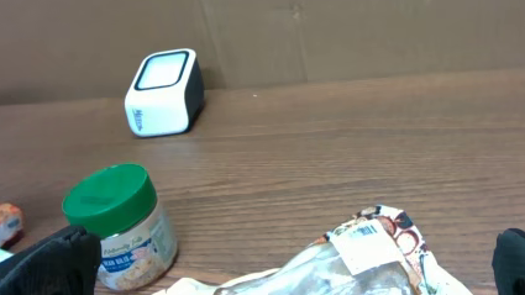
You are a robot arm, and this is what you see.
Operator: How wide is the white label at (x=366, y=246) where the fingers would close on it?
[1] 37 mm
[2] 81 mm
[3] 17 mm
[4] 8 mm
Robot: [1]
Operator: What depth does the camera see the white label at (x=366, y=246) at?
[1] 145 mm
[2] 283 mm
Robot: [2]
